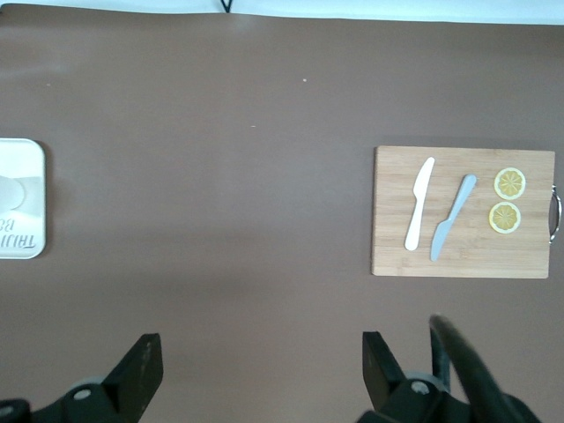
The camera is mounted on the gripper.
### distance from pixel (50, 208) to pixel (356, 263) in centimeters? A rough figure will do.
58 centimeters.

### Compute the depth of pixel (72, 400) in camera coordinates. I need it in centimeters. A rough figure will do.
10 centimeters.

### Need depth of pixel (486, 241) from the camera. I need it in centimeters. A rough figure will do.
62 centimeters.

### Please estimate how far pixel (352, 363) lies from pixel (253, 138). I need it in centimeters. A rough figure will do.
46 centimeters.

### What distance is pixel (254, 262) from the camera at in centimeters? A rough figure will do.
64 centimeters.

### How far away does pixel (356, 263) sit from the point where this was shot in centimeters? A rough figure will do.
64 centimeters.

